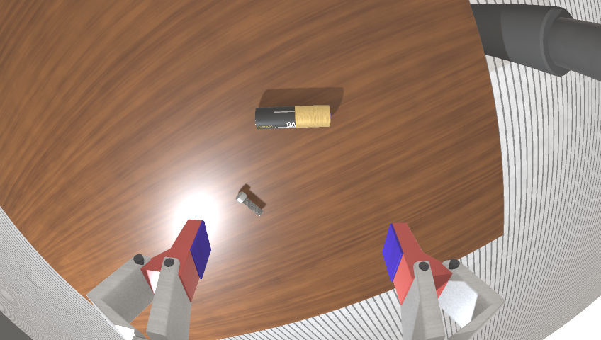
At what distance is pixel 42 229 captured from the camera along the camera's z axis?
344mm

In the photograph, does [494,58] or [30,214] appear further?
[494,58]

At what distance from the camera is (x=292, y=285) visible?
40.0cm

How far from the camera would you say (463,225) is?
0.361 m

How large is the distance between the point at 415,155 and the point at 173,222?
0.308 metres

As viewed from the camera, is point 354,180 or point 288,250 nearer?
point 354,180

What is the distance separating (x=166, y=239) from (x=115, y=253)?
0.113 m

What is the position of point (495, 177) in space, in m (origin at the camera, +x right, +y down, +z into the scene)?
(0.268, 0.010, 0.324)

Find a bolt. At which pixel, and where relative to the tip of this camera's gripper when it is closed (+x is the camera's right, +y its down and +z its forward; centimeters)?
(248, 203), offset (-5.7, 0.4, 17.9)

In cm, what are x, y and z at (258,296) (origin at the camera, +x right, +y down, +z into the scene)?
(-6.7, 20.0, 41.2)

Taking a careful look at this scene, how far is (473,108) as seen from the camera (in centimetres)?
27.6

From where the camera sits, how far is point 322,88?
265 mm

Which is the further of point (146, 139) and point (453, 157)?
point (453, 157)

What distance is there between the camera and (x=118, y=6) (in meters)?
0.209

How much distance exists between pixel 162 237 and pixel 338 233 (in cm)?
23.8

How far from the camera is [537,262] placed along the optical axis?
1417 mm

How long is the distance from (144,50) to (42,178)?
0.270 m

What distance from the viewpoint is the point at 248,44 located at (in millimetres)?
241

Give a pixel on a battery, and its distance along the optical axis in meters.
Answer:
(293, 117), 0.256 meters
